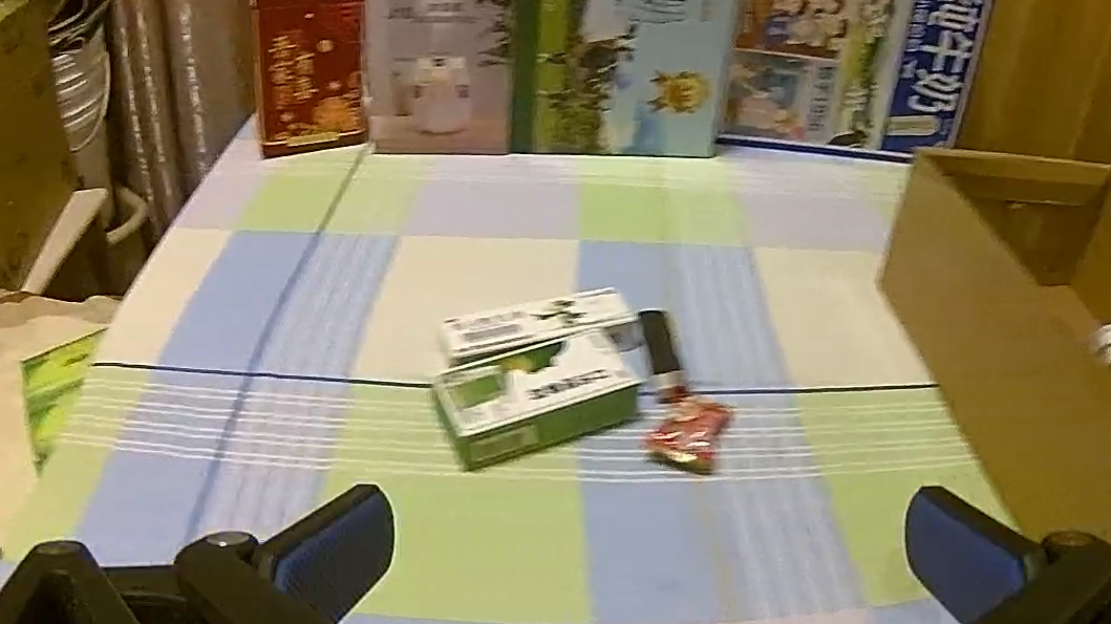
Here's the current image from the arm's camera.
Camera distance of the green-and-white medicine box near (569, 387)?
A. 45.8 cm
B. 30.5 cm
A

